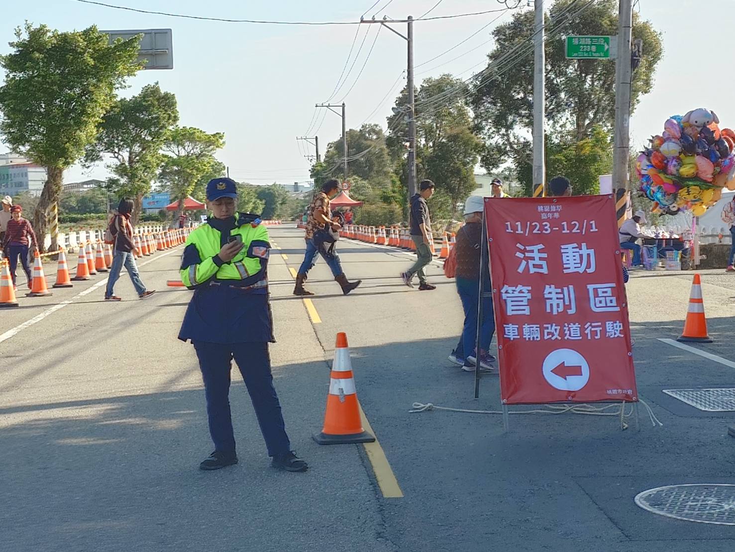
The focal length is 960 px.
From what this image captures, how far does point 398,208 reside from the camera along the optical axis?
6169 centimetres

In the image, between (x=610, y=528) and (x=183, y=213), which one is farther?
(x=183, y=213)

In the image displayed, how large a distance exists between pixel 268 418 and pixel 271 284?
13852 mm

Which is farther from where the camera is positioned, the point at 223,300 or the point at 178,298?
the point at 178,298

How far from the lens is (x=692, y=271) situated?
21.9 metres

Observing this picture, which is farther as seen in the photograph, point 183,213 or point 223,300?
point 183,213

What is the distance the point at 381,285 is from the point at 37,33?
16006 millimetres

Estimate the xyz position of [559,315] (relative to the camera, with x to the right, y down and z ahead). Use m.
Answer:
(1.42, 0.29, 7.12)

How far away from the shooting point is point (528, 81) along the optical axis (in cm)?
4312

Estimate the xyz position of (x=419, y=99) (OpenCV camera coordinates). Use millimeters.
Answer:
(3390, -11554, 62781)

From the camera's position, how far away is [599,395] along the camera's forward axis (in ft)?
22.5

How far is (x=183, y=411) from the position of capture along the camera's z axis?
7.89m

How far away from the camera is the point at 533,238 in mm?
7297

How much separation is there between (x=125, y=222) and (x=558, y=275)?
10.7m

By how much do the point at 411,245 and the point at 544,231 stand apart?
2785 cm

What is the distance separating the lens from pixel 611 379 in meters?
6.90

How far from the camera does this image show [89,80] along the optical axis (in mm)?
29406

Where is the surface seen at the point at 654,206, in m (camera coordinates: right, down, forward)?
(4.97, -1.20, 16.61)

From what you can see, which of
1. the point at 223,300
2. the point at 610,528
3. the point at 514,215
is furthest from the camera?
the point at 514,215

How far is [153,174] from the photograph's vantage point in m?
50.8

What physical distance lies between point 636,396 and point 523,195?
3995cm

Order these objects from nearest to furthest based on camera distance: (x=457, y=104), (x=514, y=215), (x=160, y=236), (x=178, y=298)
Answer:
(x=514, y=215), (x=178, y=298), (x=160, y=236), (x=457, y=104)

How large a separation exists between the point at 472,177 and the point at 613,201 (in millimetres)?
48367
